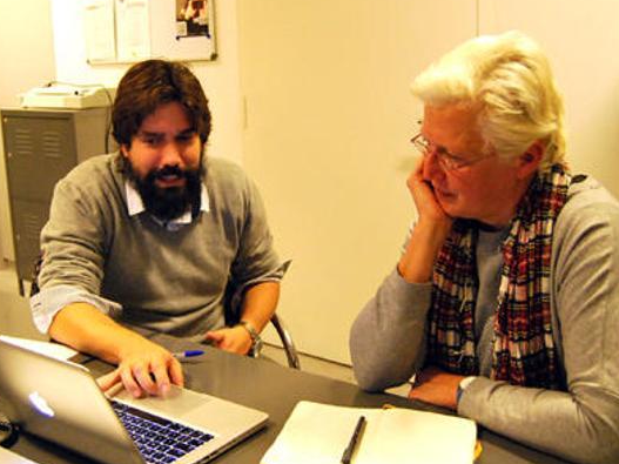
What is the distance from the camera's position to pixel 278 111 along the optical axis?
148 inches

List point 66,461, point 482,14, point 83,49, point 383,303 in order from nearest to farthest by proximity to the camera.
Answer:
point 66,461 < point 383,303 < point 482,14 < point 83,49

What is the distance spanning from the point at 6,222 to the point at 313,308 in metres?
2.66

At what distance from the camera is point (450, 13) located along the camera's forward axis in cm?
316

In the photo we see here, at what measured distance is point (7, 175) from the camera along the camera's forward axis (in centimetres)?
454

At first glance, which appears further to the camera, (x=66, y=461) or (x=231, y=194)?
(x=231, y=194)

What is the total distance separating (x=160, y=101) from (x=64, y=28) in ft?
9.66

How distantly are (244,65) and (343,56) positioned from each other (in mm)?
555

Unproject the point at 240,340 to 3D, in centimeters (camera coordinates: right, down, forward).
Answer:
(-17, 26, 201)

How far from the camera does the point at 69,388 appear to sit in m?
1.13

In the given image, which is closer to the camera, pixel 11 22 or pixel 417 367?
pixel 417 367

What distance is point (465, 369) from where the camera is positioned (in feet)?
5.05

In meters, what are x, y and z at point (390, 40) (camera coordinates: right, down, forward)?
(0.31, -0.75, 3.33)

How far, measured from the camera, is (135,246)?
6.73 ft

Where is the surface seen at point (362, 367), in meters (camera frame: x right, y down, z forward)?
(0.09, 0.24, 1.52)

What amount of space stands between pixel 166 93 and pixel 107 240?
38cm

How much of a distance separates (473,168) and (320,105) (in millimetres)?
2241

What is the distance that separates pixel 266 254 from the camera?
2272 millimetres

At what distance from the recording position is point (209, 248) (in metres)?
2.13

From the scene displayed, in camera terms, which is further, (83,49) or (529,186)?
(83,49)

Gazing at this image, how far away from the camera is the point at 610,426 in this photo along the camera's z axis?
1.22 m

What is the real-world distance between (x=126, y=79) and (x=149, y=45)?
224 cm

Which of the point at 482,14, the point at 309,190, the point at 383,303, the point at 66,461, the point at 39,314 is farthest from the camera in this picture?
the point at 309,190
